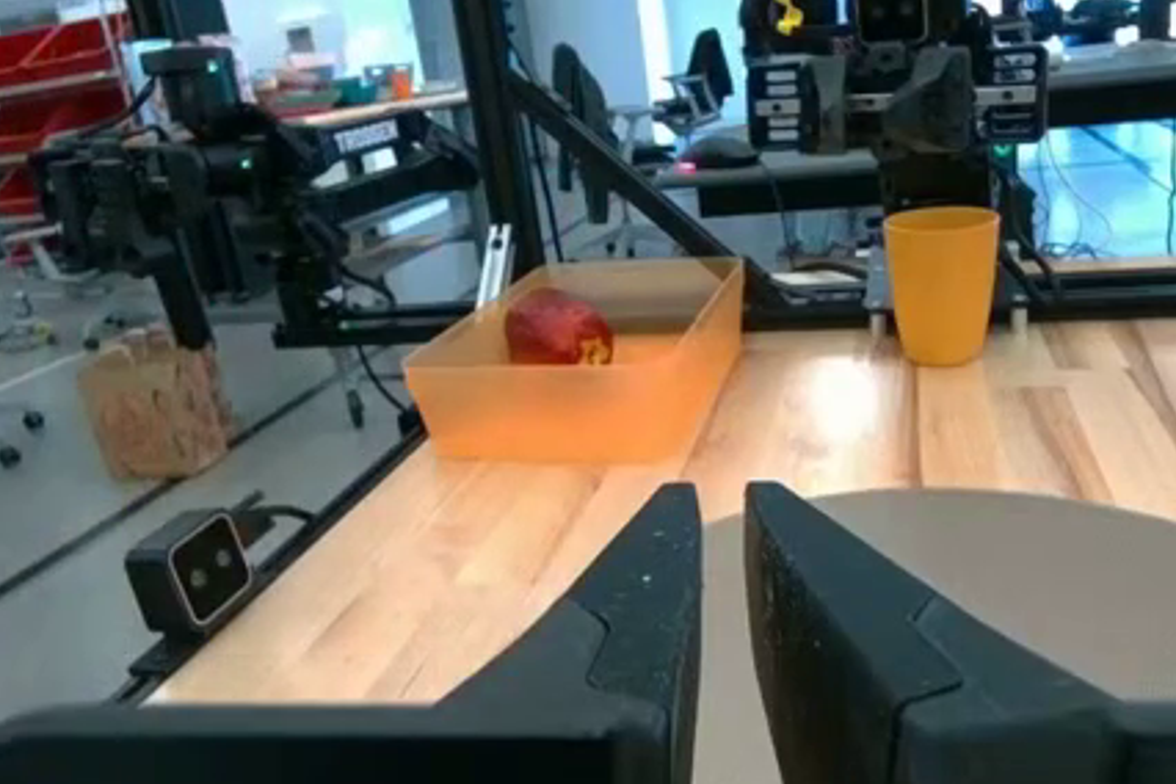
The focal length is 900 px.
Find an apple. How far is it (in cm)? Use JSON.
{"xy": [561, 329], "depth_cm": 66.2}
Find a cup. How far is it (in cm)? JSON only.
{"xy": [942, 282], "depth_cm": 62.0}
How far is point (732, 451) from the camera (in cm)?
56.0
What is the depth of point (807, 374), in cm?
66.5
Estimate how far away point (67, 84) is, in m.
3.42
